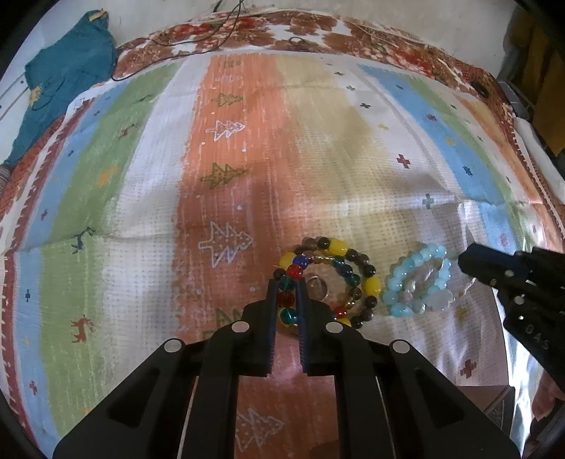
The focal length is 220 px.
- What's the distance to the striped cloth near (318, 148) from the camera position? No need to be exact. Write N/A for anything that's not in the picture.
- 205 millimetres
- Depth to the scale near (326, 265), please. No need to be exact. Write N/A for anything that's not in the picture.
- N/A
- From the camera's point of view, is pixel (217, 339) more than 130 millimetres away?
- no
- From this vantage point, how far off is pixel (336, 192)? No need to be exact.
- 179 millimetres
